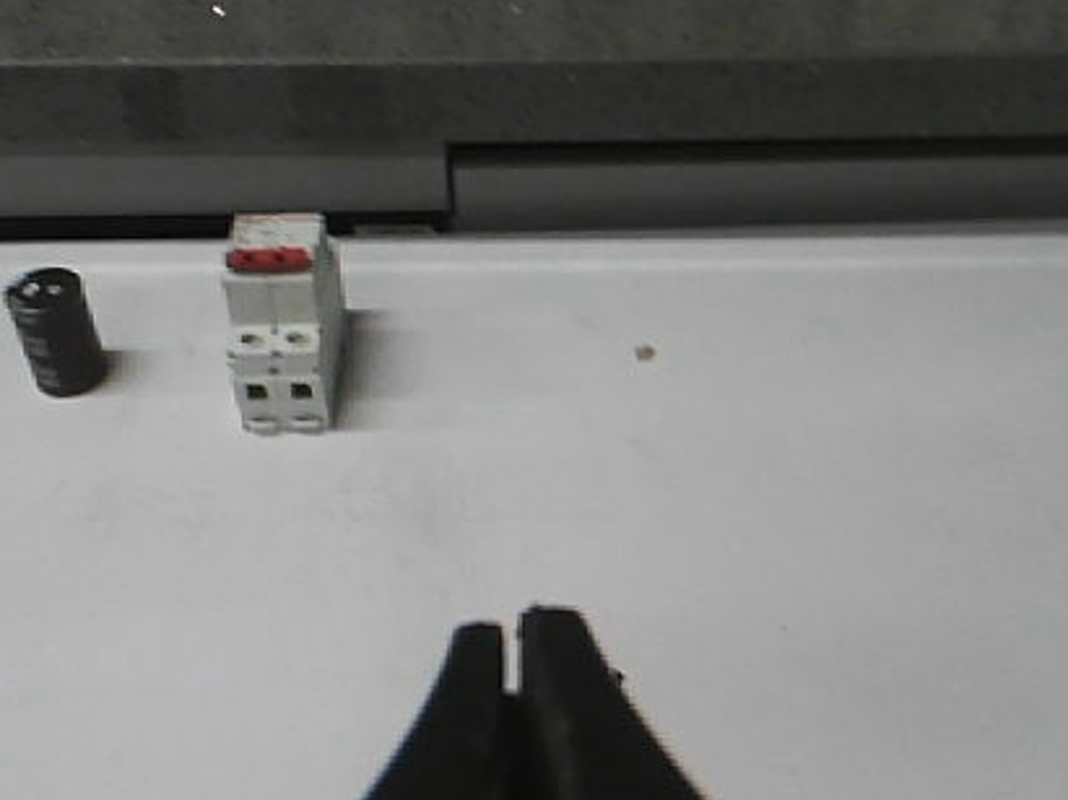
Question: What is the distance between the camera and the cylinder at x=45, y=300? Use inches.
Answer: About 20.2 inches

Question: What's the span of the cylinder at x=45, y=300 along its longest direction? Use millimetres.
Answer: About 53 millimetres

